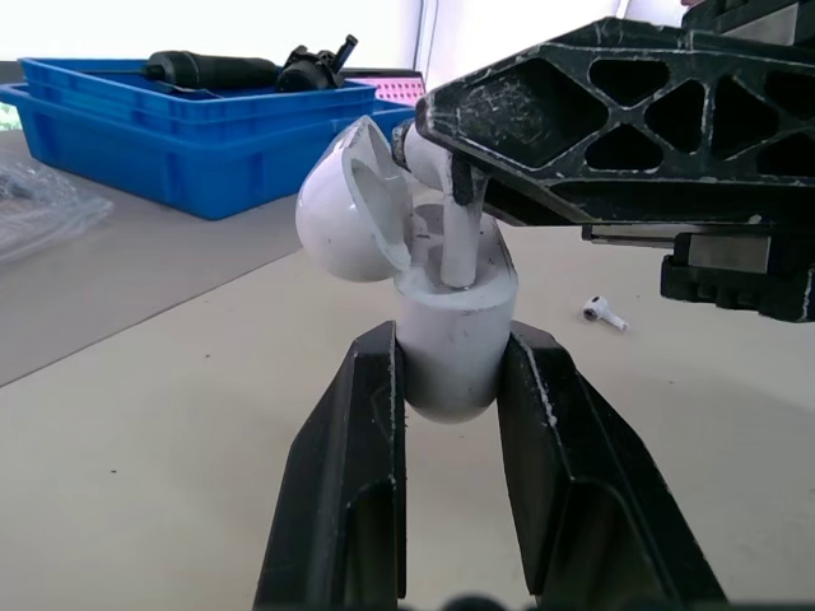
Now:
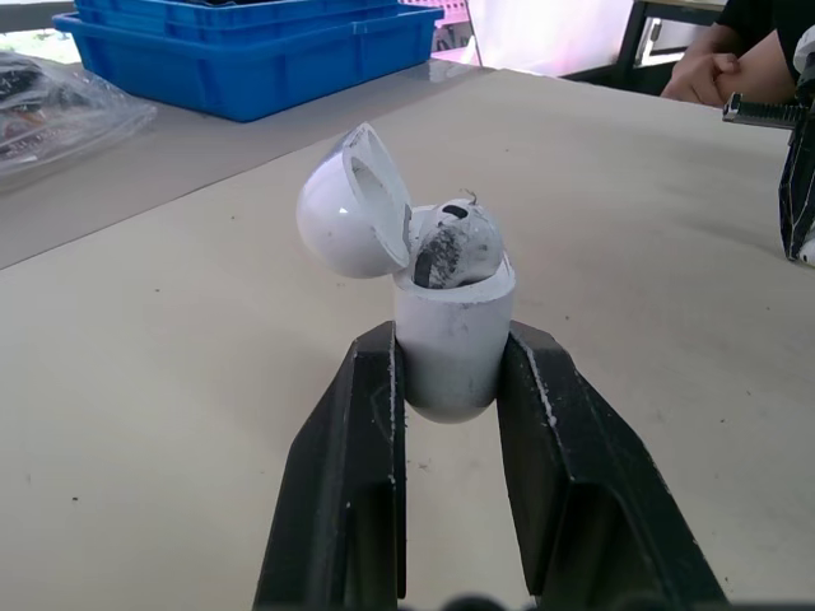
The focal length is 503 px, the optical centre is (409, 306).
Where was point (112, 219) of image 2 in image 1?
[53, 354]
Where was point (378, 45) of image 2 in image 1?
hidden
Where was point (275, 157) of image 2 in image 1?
[249, 268]
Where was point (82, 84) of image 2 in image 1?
[25, 176]
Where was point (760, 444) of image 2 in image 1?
out of view
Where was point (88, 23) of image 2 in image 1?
[39, 99]
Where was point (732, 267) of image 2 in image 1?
[754, 432]
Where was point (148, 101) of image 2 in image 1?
[102, 191]
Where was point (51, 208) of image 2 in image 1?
out of view
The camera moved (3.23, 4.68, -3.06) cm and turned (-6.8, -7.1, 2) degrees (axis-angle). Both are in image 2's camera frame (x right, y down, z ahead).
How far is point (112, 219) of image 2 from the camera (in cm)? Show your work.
Same point in image 1: (53, 354)
Lens distortion: small
Without the rotation = (53, 354) rotated by (6.8, 7.1, -2) degrees = (142, 303)
Disparity in y = 303 - 219 = 84 px
Pixels from centre = 303 - 306 = -3 px
Depth = (focal length · move down - pixels from centre · move ahead) / disparity = (503 · 4.68 - (-3) · (-3.06)) / 84 = (2354.04 - 9.18) / 84 = 2344.86 / 84 = 27.9 cm
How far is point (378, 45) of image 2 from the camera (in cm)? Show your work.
Same point in image 1: hidden, so can't triangulate
Estimated depth ≈ 52.4 cm
